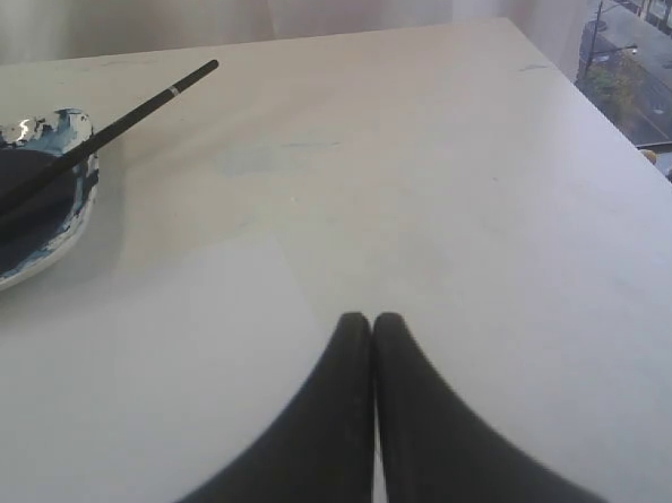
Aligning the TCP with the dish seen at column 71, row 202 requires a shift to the left.
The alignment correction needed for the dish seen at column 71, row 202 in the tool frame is 19.7 cm left and 5.8 cm down.
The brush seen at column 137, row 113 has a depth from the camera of 45.7 cm.
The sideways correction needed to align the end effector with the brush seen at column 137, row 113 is 18.0 cm left.
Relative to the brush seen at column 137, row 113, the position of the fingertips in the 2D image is lower.
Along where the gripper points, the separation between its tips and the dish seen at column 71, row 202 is 26.3 cm.
